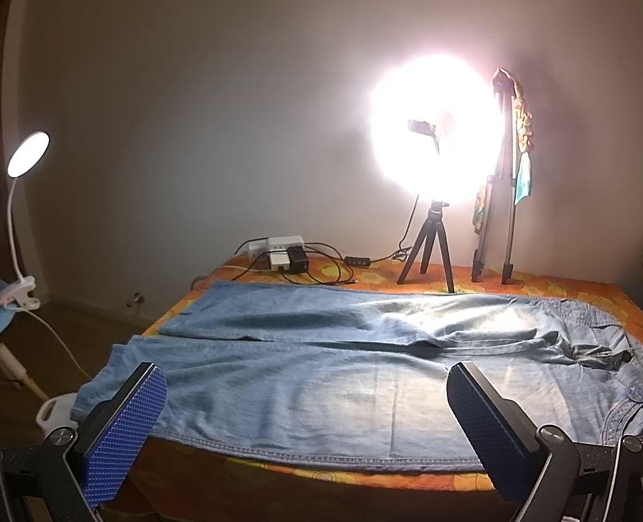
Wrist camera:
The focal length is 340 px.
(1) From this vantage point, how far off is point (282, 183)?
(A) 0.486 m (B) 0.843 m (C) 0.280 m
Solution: B
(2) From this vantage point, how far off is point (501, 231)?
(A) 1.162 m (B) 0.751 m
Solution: B
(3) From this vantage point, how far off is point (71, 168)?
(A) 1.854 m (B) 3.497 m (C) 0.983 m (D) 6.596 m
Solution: C
